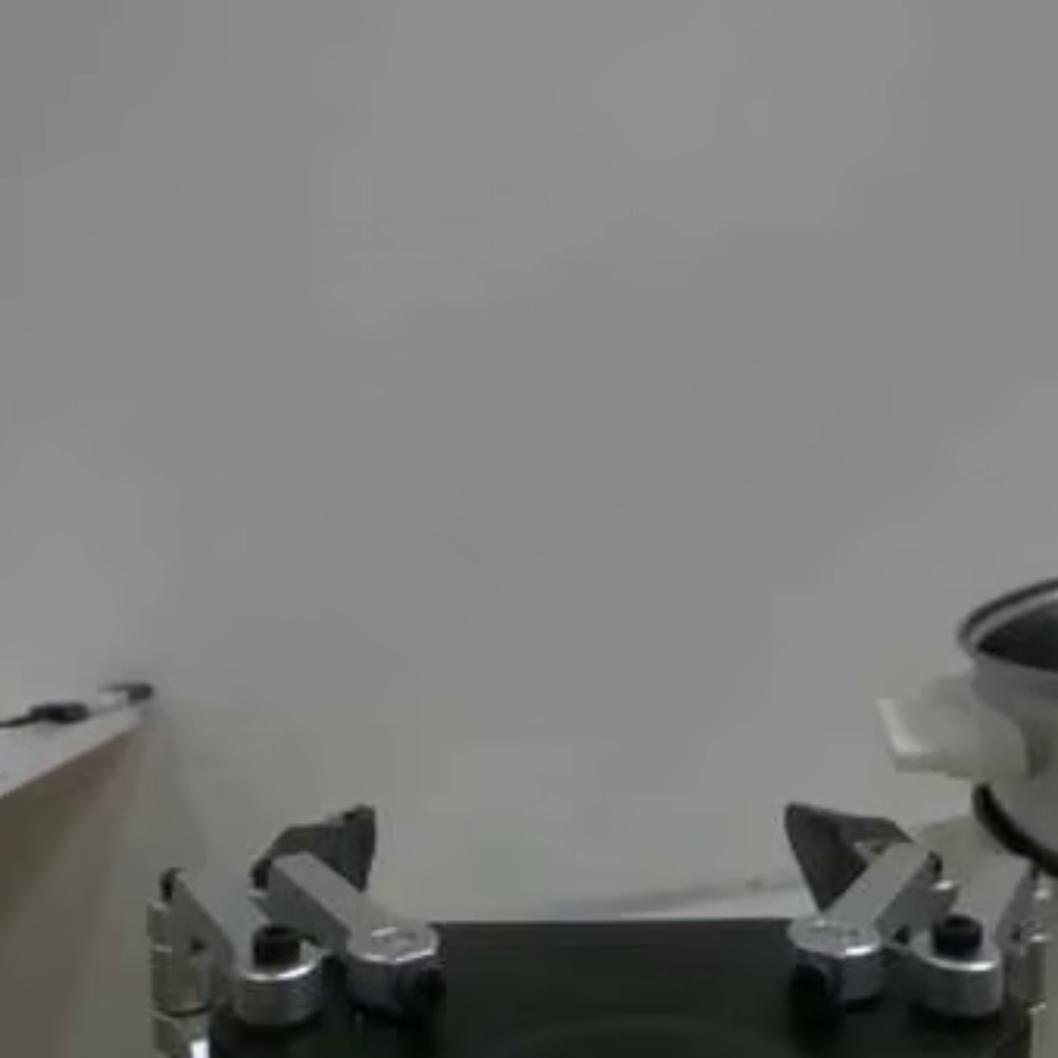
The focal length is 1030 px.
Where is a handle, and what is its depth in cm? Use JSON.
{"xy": [947, 734], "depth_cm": 37.7}
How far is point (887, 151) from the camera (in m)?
0.666
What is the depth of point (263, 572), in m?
0.727
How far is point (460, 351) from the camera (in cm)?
70.0
